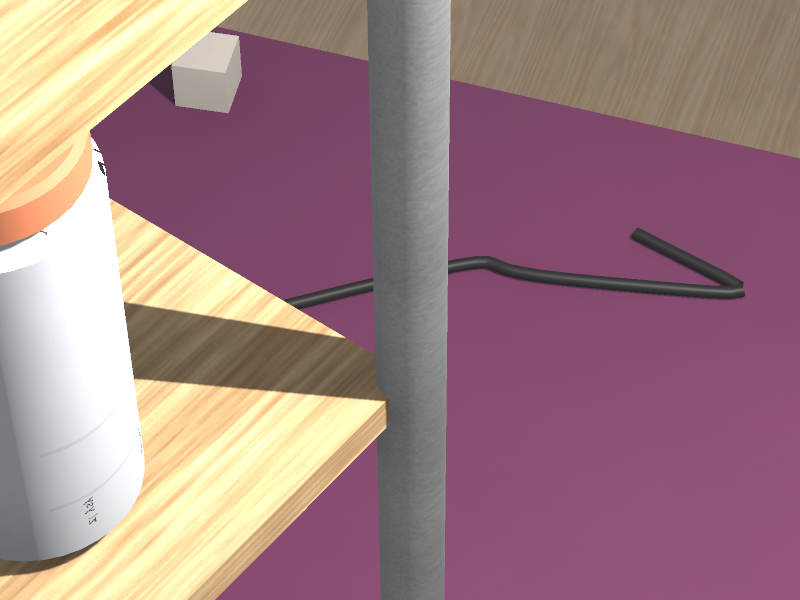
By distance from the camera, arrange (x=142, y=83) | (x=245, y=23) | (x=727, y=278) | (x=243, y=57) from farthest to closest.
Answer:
1. (x=245, y=23)
2. (x=243, y=57)
3. (x=727, y=278)
4. (x=142, y=83)

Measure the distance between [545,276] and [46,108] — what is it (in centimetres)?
54.7

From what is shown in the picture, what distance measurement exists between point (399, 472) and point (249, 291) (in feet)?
0.238

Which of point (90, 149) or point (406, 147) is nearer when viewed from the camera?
point (90, 149)

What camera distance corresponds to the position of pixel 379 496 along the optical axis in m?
0.790

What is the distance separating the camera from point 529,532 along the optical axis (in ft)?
3.214

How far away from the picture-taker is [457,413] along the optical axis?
102.0 centimetres

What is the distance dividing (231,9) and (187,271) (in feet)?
0.713

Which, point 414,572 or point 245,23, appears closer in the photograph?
point 414,572

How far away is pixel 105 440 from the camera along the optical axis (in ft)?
2.227

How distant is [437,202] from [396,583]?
17.8 cm

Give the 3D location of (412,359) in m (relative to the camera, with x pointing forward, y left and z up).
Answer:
(0.728, -0.004, -0.017)

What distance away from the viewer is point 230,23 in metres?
2.468

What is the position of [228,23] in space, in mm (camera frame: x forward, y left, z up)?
(2468, 169, 273)

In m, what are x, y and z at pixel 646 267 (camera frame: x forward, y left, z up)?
(1.072, -0.106, 0.014)

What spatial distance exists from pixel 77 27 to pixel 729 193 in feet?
1.941

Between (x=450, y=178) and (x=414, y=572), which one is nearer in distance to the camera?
(x=414, y=572)

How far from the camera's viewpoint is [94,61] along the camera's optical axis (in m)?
0.544

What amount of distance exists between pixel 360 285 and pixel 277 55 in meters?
0.154

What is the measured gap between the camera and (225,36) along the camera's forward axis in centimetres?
113.5

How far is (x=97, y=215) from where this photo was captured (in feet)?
2.055

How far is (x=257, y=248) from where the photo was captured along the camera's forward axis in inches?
42.58

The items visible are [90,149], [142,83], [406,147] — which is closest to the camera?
[142,83]
